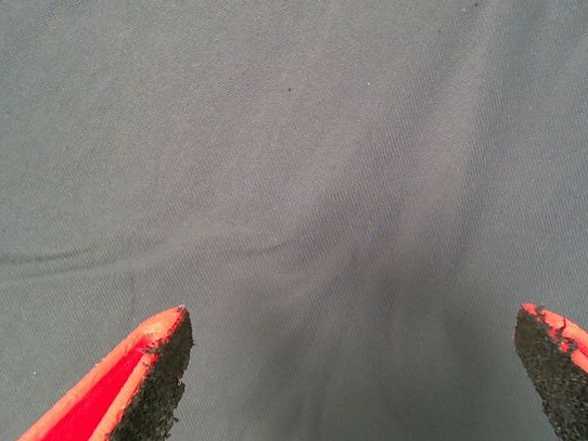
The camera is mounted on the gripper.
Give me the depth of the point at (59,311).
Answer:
Close to 16.8 cm.
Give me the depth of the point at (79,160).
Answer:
Close to 16.0 cm.
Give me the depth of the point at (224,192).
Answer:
Close to 16.0 cm.
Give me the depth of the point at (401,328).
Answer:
Close to 16.4 cm.
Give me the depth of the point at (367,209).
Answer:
Close to 15.9 cm.
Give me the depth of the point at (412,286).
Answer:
Close to 16.2 cm.
